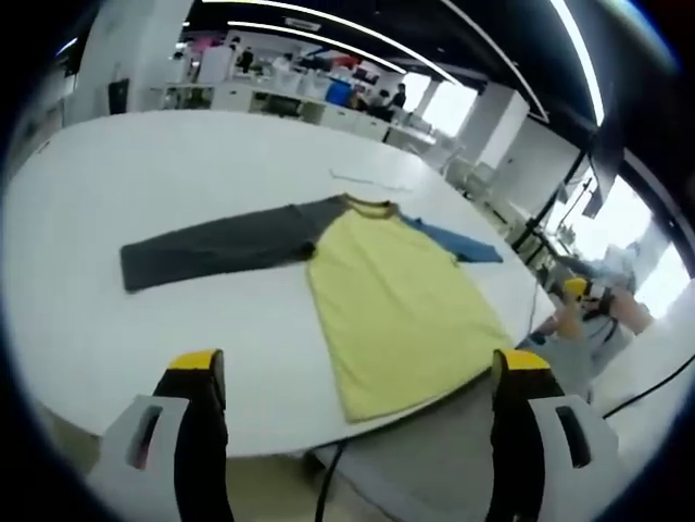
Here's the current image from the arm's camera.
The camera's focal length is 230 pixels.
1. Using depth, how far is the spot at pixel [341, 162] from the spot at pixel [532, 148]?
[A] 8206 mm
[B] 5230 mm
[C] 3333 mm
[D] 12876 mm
B
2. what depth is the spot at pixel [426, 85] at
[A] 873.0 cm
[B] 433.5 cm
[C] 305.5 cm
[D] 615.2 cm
D
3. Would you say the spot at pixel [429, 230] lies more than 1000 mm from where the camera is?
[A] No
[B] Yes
A
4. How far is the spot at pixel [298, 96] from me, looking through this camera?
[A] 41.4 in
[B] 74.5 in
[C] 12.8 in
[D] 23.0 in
B
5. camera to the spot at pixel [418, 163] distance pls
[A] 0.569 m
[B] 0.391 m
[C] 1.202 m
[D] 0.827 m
C
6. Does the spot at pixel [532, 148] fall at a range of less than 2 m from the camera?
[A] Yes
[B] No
B
